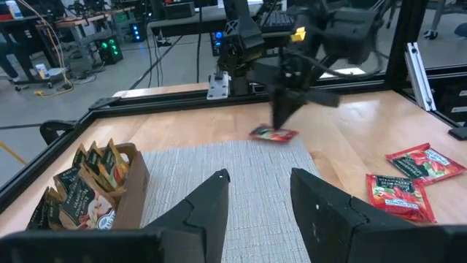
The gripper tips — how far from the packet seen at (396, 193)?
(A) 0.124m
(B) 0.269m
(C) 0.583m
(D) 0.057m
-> B
